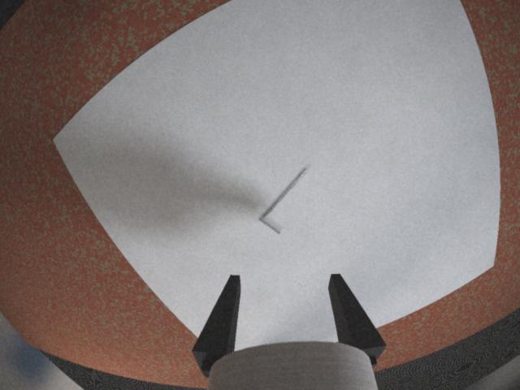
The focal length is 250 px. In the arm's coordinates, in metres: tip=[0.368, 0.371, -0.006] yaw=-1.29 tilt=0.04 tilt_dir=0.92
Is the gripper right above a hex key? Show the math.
Hex key: at (279, 200)
Where the gripper would land: (282, 218)
Offset right in the image ~ -0.003 m
Offset up in the image ~ 0.021 m
Image right, in the arm's axes = (cos(yaw), sin(yaw)) = (cos(-1.29), sin(-1.29)) = (0.277, -0.961)
Image up, in the arm's axes = (-sin(yaw), cos(yaw)) = (0.961, 0.277)
Move = offset right * image right + offset up * image up = -0.003 * (0.277, -0.961) + 0.021 * (0.961, 0.277) = (0.019, 0.009) m
New position = tip + move = (0.368, 0.371) + (0.019, 0.009) = (0.387, 0.380) m
Length of the move = sqrt(0.019**2 + 0.009**2) = 0.021 m
Lined up (within 0.02 m)? 0.021 >= 0.02, so no
